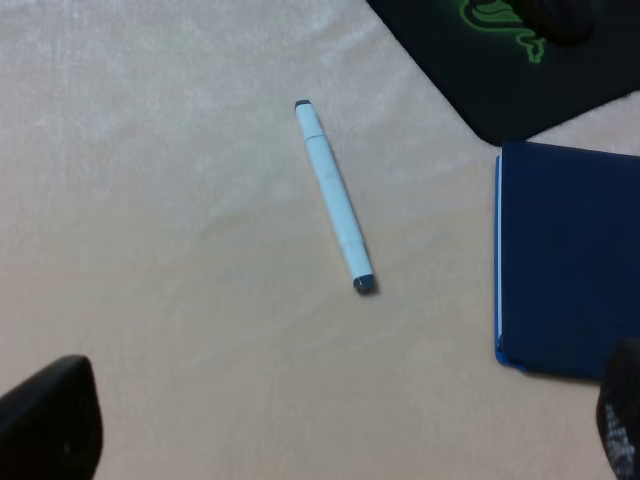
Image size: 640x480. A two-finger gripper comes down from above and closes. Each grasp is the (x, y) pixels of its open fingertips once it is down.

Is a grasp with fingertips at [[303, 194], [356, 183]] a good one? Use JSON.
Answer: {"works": true}

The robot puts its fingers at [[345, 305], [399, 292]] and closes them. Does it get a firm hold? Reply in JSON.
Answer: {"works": false, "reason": "slips"}

